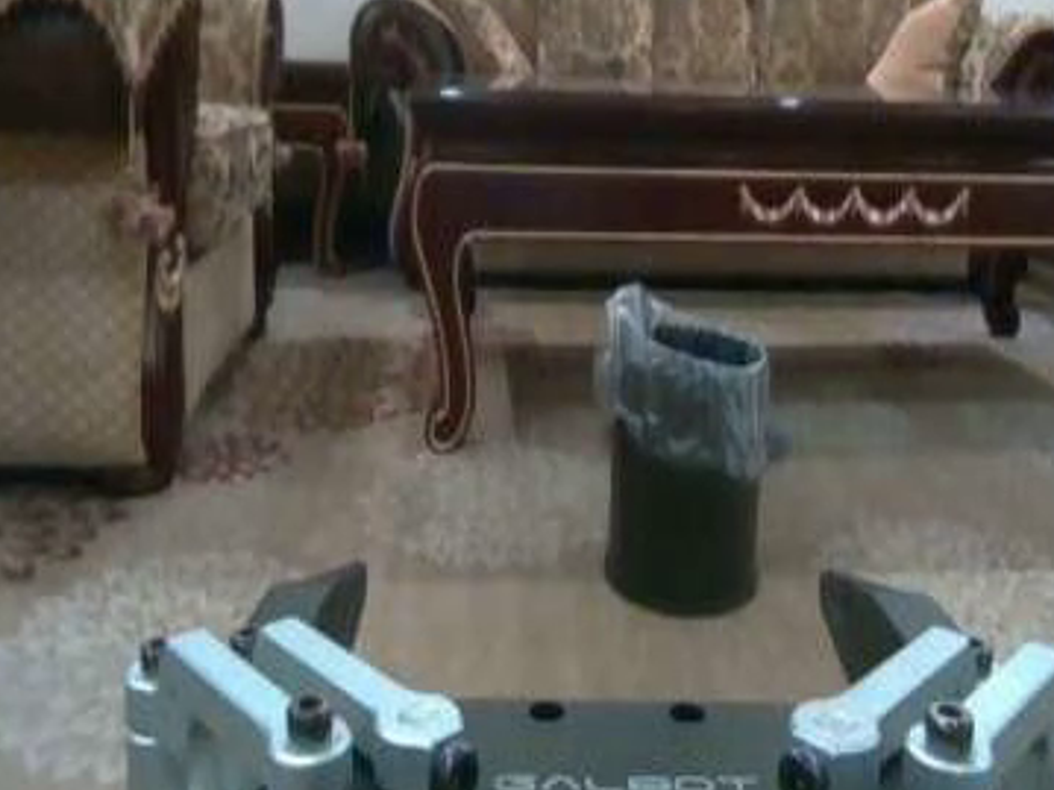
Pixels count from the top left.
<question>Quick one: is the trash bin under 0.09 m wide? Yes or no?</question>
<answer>no</answer>
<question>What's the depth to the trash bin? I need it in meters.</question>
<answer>1.24 m</answer>
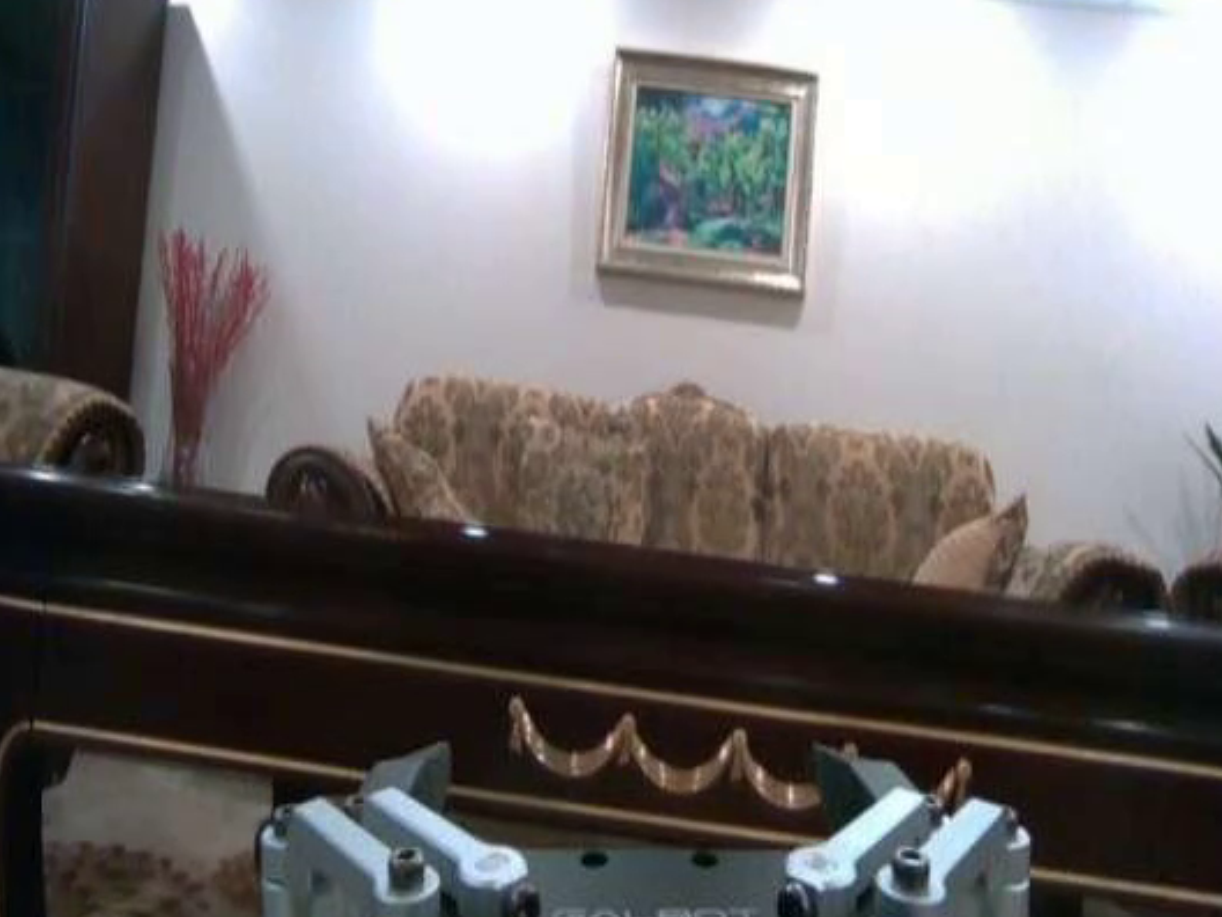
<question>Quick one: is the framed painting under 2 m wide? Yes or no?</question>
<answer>yes</answer>
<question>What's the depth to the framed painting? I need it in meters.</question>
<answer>2.82 m</answer>
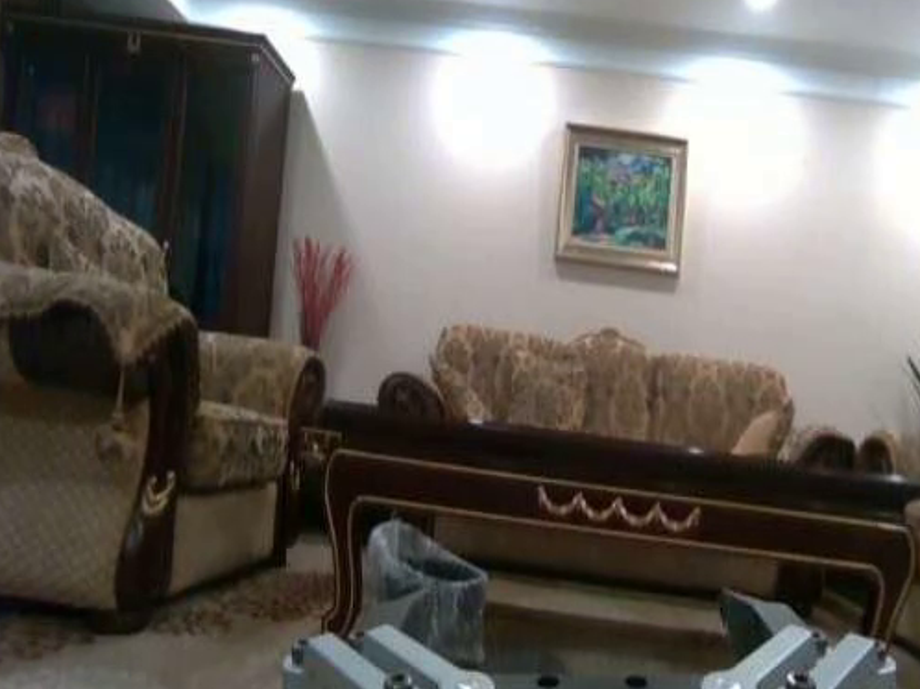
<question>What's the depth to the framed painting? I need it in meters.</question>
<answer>3.73 m</answer>
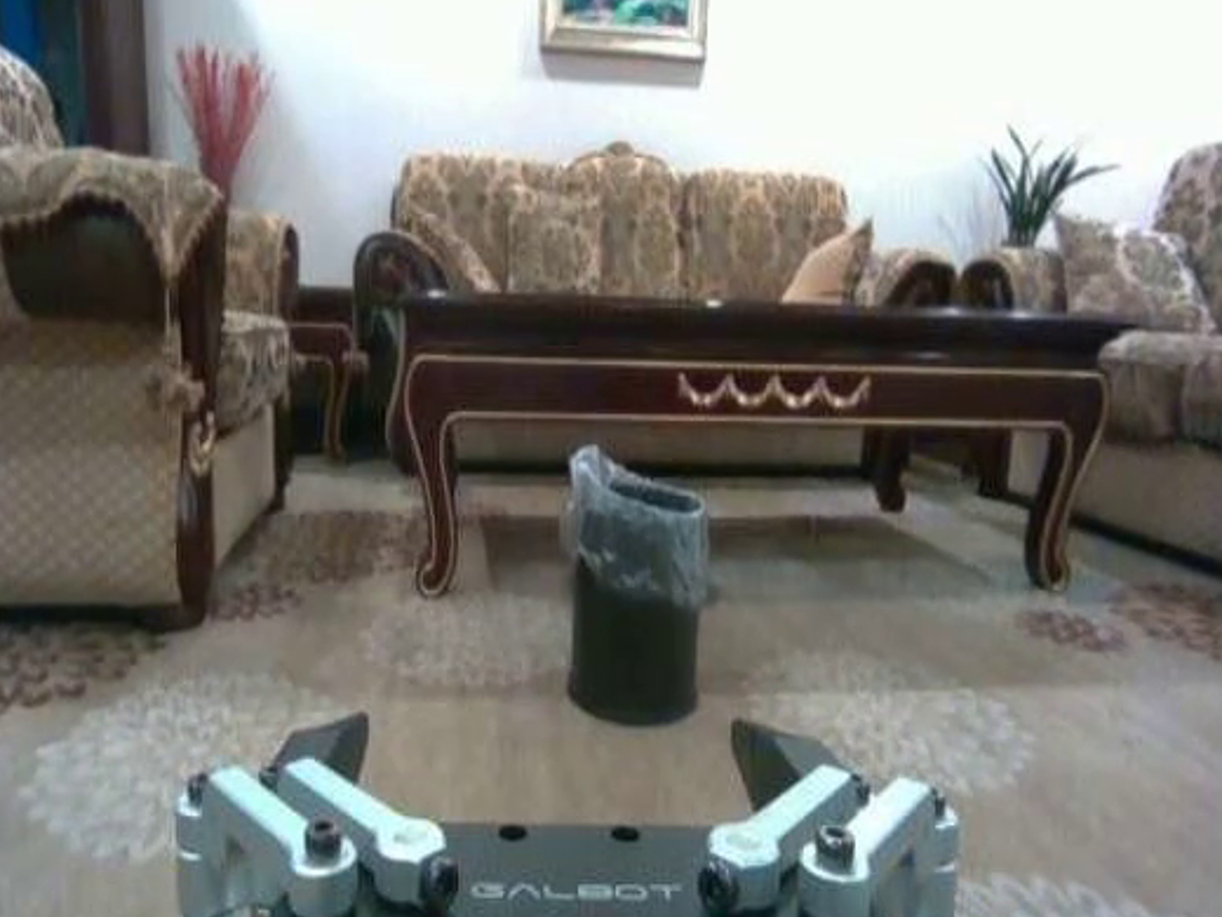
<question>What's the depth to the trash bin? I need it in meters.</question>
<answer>1.17 m</answer>
